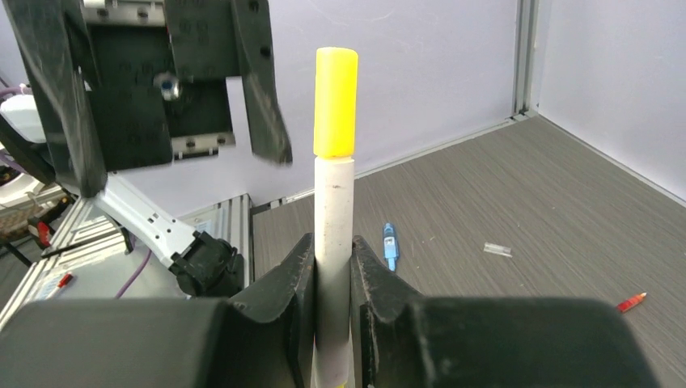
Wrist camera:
What does the yellow cap at (336, 60) measure lengthwise (meters)?

0.030 meters

What width must the gripper clear to close on the yellow cap at (336, 60) (meters)?

0.012 meters

Tell me how far into the scene the yellow cap at (336, 60) sits, measured from the camera. Report lengths in meters.

0.096 meters

